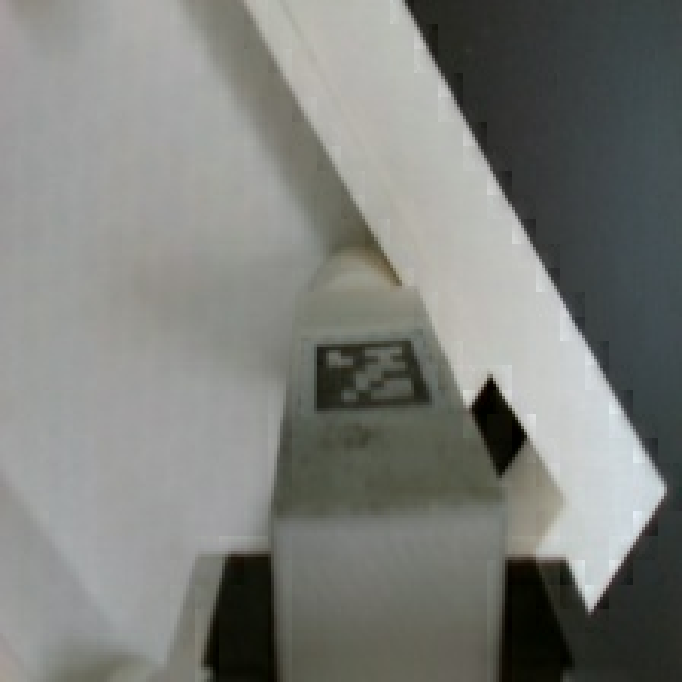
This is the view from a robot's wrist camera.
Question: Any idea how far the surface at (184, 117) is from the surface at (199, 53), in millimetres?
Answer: 11 mm.

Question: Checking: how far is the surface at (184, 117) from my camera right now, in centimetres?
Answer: 14.3 cm.

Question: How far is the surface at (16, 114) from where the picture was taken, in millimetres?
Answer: 144 mm.

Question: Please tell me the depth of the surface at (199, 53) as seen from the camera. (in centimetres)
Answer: 14.0 cm.

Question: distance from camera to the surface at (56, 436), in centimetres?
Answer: 15.9 cm.

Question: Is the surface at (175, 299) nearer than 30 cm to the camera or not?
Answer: Yep.

